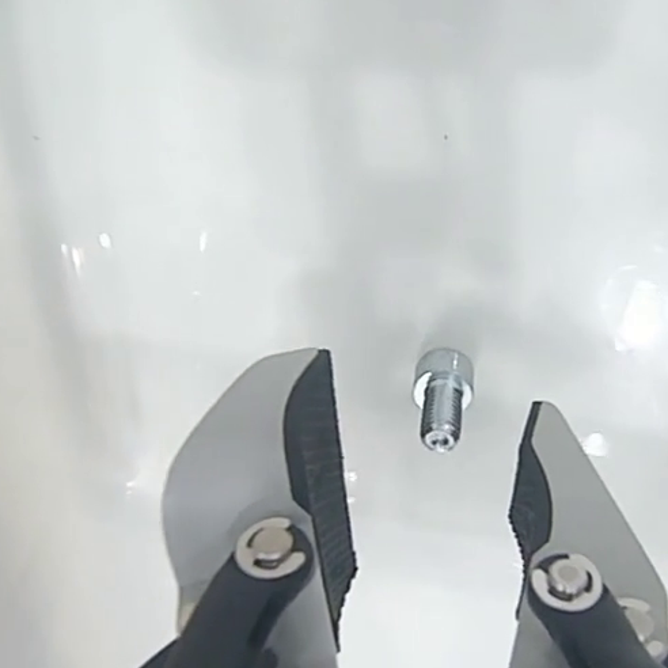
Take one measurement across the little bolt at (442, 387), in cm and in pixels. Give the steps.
Actual size ≈ 2.2 cm
Edges: (442, 348), (442, 452)
Size in the image = 452 - 348 = 104 px
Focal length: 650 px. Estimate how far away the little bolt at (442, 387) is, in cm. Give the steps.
Distance from the camera = focal length × actual size / size in the image = 650 × 2.2 / 104 = 13.8 cm
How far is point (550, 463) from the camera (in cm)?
11.1
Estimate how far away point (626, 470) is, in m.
0.156
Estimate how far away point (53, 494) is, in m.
0.174
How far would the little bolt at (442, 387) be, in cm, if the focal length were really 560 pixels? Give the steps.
Distance from the camera = focal length × actual size / size in the image = 560 × 2.2 / 104 = 11.8 cm
